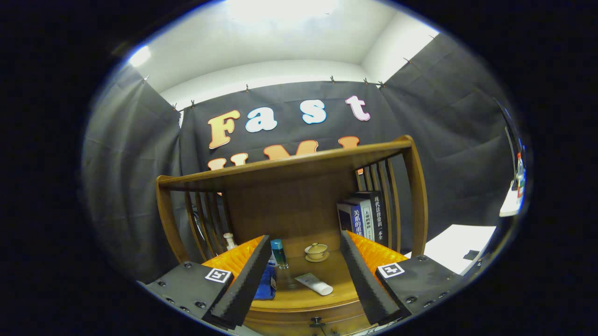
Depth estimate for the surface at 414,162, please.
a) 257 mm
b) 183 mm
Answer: a) 257 mm
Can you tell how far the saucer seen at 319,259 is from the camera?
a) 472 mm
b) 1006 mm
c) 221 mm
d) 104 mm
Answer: a) 472 mm
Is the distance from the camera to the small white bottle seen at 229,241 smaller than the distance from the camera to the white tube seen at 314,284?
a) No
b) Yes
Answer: a) No
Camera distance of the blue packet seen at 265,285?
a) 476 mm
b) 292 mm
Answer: b) 292 mm
